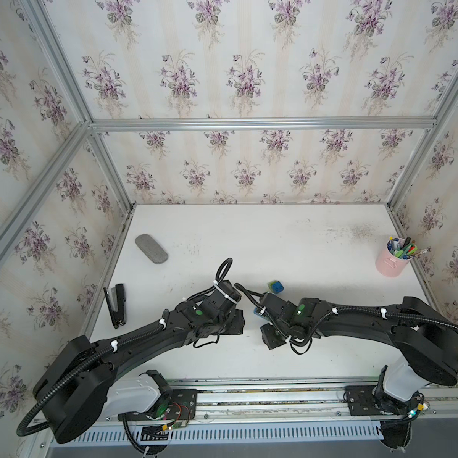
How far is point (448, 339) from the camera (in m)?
0.463
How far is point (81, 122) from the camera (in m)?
0.915
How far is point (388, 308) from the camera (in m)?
0.496
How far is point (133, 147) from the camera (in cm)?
104.0
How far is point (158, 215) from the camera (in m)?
1.220
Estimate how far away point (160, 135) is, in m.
1.015
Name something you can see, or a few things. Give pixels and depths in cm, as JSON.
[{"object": "pens in cup", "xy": [397, 247], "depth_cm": 96.3}, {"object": "pink pen cup", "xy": [388, 264], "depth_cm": 94.5}]
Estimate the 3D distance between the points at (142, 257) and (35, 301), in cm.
35.3
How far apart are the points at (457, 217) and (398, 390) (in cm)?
61.0
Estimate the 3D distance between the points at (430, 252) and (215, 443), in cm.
94.1
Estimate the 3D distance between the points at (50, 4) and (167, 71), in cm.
30.9
